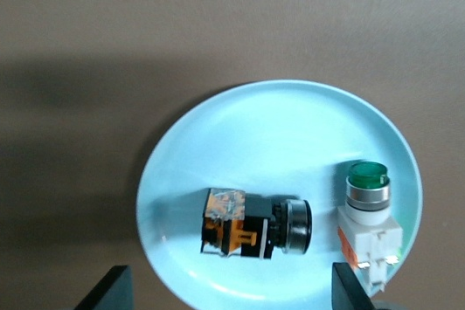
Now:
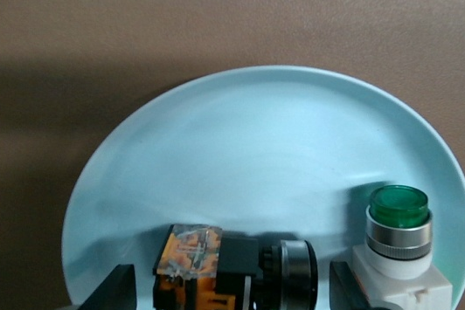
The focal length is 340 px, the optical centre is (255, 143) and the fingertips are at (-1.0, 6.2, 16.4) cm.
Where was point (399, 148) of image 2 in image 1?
[370, 136]
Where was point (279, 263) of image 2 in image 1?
[285, 214]
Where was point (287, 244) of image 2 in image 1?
[291, 201]
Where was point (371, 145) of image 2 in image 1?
[351, 134]
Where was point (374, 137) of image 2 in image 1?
[353, 128]
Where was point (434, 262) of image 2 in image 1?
[392, 214]
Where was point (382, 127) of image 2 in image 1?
[358, 121]
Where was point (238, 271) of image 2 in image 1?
[259, 215]
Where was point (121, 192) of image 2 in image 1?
[175, 165]
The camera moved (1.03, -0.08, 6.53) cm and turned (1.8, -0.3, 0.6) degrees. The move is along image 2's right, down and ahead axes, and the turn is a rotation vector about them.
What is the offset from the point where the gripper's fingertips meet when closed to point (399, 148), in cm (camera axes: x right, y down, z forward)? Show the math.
In image 1: (370, 136)
Lens distortion: small
Without the rotation = (370, 136) rotated by (-1.8, 0.3, -0.6) degrees = (372, 145)
Disparity in x = 372 - 399 = -27 px
Pixels from centre = 372 - 255 = 117 px
Depth = (focal length * move right - pixels from centre * move ahead) / disparity = (340 * 1.03 - 117 * 6.53) / (-27) = (350.2 - 764.01) / (-27) = -413.81 / (-27) = 15.3 cm
Right of the camera = (x - centre x) * depth / focal length = (399 - 255) * 15.3 / 340 = 6.5 cm
Down from the camera = (y - centre y) * depth / focal length = (148 - 143) * 15.3 / 340 = 0.2 cm
From the fingertips = (right, down, depth) - fingertips = (6.5, 0.2, 15.3) - (-1.0, 6.2, 16.4) = (7.5, -6.0, -1.1) cm
Would closing now pinch that exact spot? no
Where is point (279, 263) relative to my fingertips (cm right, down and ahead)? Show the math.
In image 1: (285, 214)
Lens distortion: small
Without the rotation = (285, 214) rotated by (-1.8, 0.3, -0.6) degrees = (288, 225)
Disparity in y = 225 - 263 = -38 px
Pixels from centre = 225 - 143 = 82 px
Depth = (focal length * move down - pixels from centre * move ahead) / disparity = (340 * (-0.08) - 82 * 6.53) / (-38) = (-27.2 - 535.46) / (-38) = -562.66 / (-38) = 14.8 cm
Right of the camera = (x - centre x) * depth / focal length = (279 - 255) * 14.8 / 340 = 1.0 cm
Down from the camera = (y - centre y) * depth / focal length = (263 - 143) * 14.8 / 340 = 5.2 cm
From the fingertips = (right, down, depth) - fingertips = (1.0, 5.2, 14.8) - (-1.0, 6.2, 16.4) = (2.0, -1.0, -1.6) cm
Would closing now pinch that exact spot? maybe
